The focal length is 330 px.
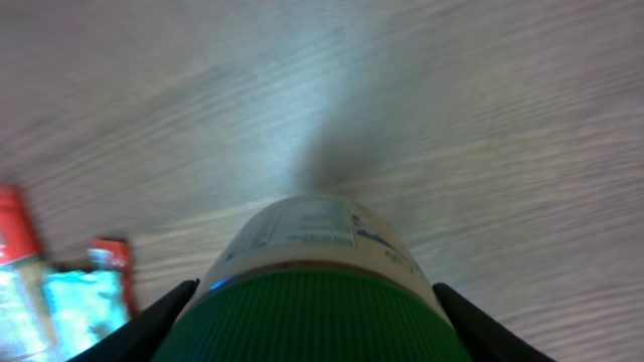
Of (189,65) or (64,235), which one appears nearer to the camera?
(189,65)

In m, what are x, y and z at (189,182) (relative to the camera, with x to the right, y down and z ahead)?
(-0.115, 0.002, 0.288)

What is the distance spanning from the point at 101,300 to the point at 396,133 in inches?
11.21

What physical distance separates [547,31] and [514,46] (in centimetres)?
2.8

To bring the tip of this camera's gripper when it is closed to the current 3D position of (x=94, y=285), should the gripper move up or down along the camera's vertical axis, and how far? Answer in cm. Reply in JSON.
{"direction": "down", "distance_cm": 5.3}

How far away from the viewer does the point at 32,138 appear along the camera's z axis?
284mm

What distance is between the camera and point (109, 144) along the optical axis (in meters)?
0.284

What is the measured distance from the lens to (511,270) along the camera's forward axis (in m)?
0.297

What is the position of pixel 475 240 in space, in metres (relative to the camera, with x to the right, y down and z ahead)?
(0.141, 0.055, 0.293)

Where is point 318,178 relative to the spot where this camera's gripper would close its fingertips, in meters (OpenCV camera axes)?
(-0.001, -0.036, 0.191)

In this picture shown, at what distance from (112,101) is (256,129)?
126 mm

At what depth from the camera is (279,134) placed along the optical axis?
28.0 cm

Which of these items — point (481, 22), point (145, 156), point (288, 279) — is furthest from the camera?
point (145, 156)

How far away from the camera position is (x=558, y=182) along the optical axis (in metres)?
0.284

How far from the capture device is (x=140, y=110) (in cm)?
27.9

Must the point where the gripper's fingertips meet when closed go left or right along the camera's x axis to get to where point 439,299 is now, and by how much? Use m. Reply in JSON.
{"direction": "right", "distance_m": 0.031}

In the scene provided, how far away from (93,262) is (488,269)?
36.5 centimetres

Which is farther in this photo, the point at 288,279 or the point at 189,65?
the point at 189,65

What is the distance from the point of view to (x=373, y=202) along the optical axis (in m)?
0.288

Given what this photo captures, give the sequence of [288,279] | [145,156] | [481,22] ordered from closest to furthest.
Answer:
1. [288,279]
2. [481,22]
3. [145,156]

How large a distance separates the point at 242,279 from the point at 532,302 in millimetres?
331

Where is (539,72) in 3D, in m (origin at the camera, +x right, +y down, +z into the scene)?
(0.184, -0.089, 0.270)

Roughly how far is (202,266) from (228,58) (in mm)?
186

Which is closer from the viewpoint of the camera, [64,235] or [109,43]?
[109,43]

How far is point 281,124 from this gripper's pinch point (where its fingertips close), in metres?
0.204

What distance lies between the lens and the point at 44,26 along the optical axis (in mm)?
269

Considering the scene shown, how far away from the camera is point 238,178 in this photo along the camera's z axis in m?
0.287
